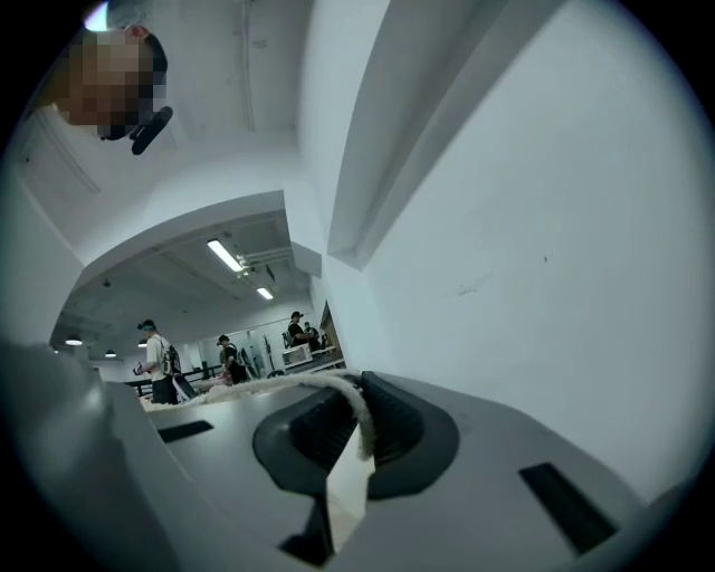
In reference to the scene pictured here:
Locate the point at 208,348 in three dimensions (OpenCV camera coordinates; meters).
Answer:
(-5.296, 2.178, 4.670)

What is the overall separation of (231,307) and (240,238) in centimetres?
369.1

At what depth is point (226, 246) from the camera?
2942 millimetres

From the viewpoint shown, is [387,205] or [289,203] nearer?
[387,205]

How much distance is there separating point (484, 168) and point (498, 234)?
0.415 ft

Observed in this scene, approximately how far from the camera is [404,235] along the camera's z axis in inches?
20.42

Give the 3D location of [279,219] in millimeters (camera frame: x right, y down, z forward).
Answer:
(-1410, -1230, 2811)

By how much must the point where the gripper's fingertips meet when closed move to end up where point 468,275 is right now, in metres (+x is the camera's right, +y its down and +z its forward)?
(0.254, -0.079, 0.228)

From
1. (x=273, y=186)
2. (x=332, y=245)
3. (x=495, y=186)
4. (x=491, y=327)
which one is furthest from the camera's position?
(x=273, y=186)

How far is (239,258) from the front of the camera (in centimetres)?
295.8

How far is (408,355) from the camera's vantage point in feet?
2.17

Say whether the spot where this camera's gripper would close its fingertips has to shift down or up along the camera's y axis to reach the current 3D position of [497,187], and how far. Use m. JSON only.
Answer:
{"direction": "up", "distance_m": 0.229}

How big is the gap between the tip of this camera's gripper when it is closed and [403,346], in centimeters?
64.2

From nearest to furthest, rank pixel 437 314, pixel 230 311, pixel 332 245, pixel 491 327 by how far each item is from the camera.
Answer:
pixel 491 327 → pixel 437 314 → pixel 332 245 → pixel 230 311

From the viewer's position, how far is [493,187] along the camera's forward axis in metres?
0.23

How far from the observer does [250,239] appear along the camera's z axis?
3.13 m

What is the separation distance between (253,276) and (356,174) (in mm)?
4368

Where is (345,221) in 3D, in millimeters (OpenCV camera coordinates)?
(-51, -290, 722)

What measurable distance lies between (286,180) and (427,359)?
138.8 centimetres

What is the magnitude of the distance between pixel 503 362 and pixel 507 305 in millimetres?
129

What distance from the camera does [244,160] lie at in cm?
116.5

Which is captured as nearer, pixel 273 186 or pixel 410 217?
pixel 410 217

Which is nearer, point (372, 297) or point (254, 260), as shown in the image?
point (372, 297)

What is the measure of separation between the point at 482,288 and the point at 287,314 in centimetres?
615.1

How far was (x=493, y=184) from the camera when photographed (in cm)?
22.7

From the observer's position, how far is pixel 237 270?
3.40 m

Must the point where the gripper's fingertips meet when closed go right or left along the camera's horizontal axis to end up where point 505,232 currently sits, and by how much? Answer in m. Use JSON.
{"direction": "right", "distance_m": 0.269}
